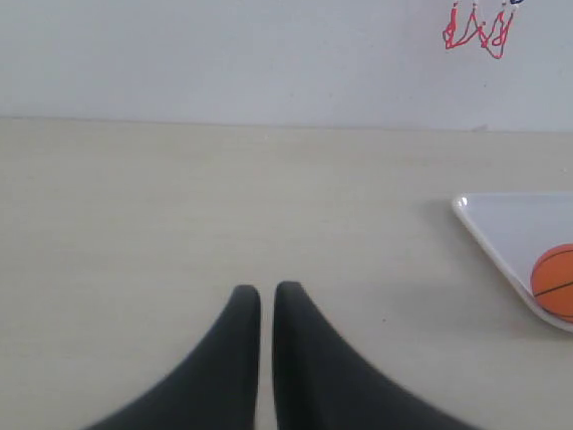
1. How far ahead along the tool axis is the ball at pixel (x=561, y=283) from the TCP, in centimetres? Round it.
24 cm more.
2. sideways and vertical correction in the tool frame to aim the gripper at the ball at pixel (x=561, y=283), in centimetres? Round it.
The gripper should go 22 cm right and 12 cm down.
